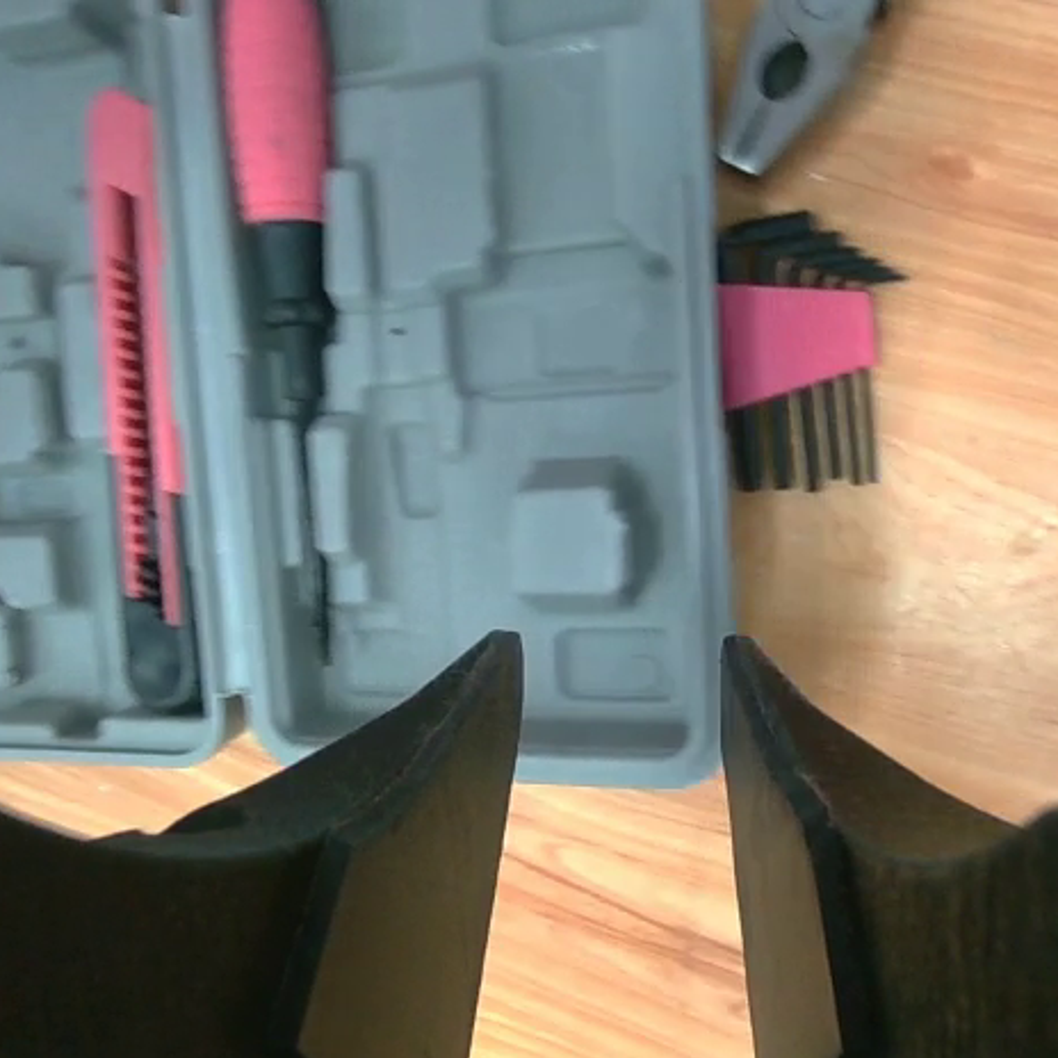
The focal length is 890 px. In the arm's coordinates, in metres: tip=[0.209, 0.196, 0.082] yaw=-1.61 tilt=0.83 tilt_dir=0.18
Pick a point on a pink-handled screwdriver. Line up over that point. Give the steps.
Pink-handled screwdriver: at (277, 69)
Going straight down, the gripper lands at: (679, 615)
Gap right in the picture ≈ -0.093 m
Gap up in the picture ≈ 0.124 m
Picture right, in the arm's axes = (cos(yaw), sin(yaw)) = (cos(-1.61), sin(-1.61)) = (-0.039, -0.999)
Picture up, in the arm's axes = (-sin(yaw), cos(yaw)) = (0.999, -0.039)
Move = gap right × picture right + gap up × picture up = -0.093 × (-0.039, -0.999) + 0.124 × (0.999, -0.039) = (0.128, 0.088) m
New position = tip + move = (0.209, 0.196) + (0.128, 0.088) = (0.337, 0.284) m
Length of the move = √(0.128² + 0.088²) = 0.155 m
Lined up before moving (within 0.02 m)? 0.155 ≥ 0.02, so no
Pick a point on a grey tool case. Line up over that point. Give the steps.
Grey tool case: at (518, 443)
Going straight down, the gripper lands at: (679, 615)
Gap right in the picture ≈ -0.042 m
Gap up in the picture ≈ 0.038 m
Picture right, in the arm's axes = (cos(yaw), sin(yaw)) = (cos(-1.61), sin(-1.61)) = (-0.039, -0.999)
Picture up, in the arm's axes = (-sin(yaw), cos(yaw)) = (0.999, -0.039)
Move = gap right × picture right + gap up × picture up = -0.042 × (-0.039, -0.999) + 0.038 × (0.999, -0.039) = (0.040, 0.040) m
New position = tip + move = (0.209, 0.196) + (0.040, 0.040) = (0.249, 0.236) m
Length of the move = √(0.040² + 0.040²) = 0.057 m
Lined up before moving (within 0.02 m)? 0.057 ≥ 0.02, so no
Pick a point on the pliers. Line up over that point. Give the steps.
Pliers: at (803, 46)
Going straight down, the gripper lands at: (679, 615)
Gap right in the picture ≈ 0.026 m
Gap up in the picture ≈ 0.119 m
Picture right, in the arm's axes = (cos(yaw), sin(yaw)) = (cos(-1.61), sin(-1.61)) = (-0.039, -0.999)
Picture up, in the arm's axes = (-sin(yaw), cos(yaw)) = (0.999, -0.039)
Move = gap right × picture right + gap up × picture up = 0.026 × (-0.039, -0.999) + 0.119 × (0.999, -0.039) = (0.118, -0.031) m
New position = tip + move = (0.209, 0.196) + (0.118, -0.031) = (0.327, 0.165) m
Length of the move = √(0.118² + (-0.031)²) = 0.122 m
Lined up before moving (within 0.02 m)? 0.122 ≥ 0.02, so no
